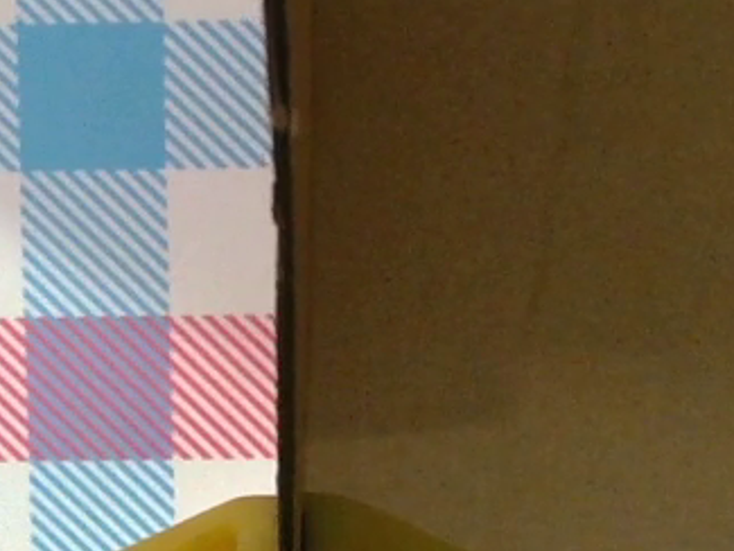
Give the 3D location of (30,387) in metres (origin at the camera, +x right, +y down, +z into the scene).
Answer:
(-0.202, 0.068, 0.521)

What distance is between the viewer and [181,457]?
0.535m

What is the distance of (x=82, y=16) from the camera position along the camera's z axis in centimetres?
50.1

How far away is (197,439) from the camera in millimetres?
535

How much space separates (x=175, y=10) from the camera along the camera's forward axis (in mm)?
506

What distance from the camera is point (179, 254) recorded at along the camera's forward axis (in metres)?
0.522

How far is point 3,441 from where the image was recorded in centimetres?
52.3

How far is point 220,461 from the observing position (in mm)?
537

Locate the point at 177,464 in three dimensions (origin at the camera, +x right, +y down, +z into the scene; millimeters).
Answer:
(-115, 113, 535)

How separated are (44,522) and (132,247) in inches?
6.95

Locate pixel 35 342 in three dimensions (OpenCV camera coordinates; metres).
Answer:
(-0.199, 0.040, 0.519)

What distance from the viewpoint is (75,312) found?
20.44 inches

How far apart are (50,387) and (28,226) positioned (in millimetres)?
97

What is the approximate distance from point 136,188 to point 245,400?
143mm

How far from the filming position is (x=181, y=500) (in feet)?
1.764
